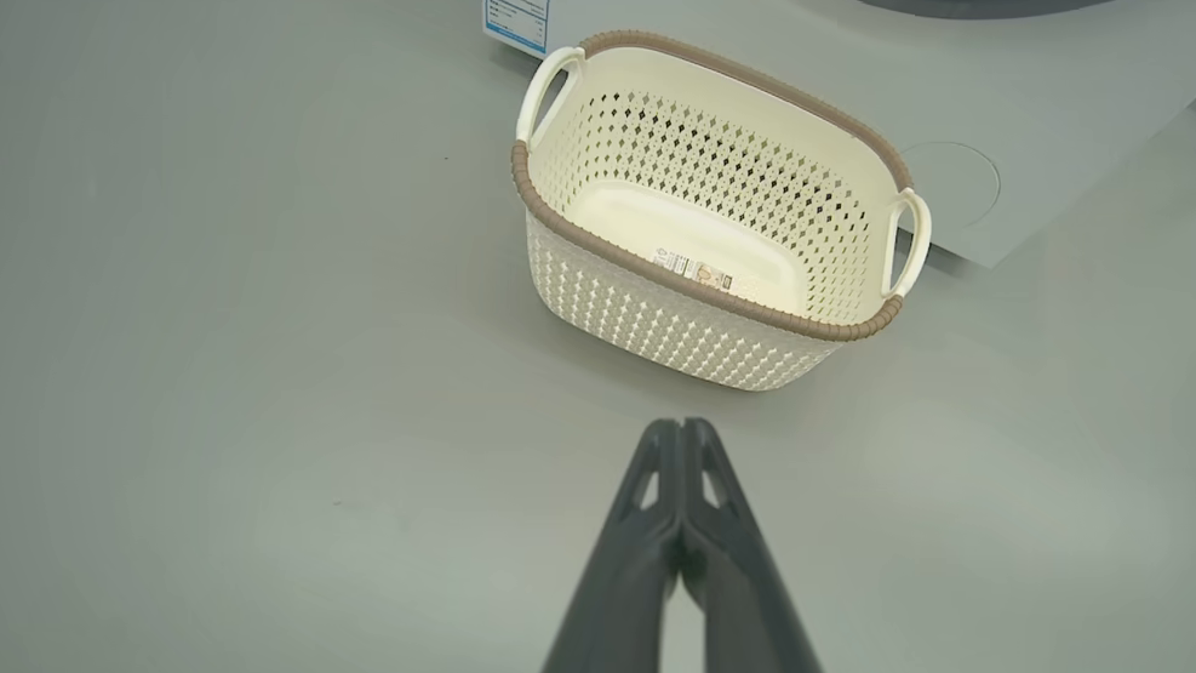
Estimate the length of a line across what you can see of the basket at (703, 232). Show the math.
Real span ≈ 25.2 cm
Opposite edges: (650, 361), (768, 75)
Span in pixels = √((768 − 650)² + (361 − 75)²) = 309 px
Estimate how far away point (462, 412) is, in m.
0.449
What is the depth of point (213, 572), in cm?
36.3
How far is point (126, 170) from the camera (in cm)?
47.0
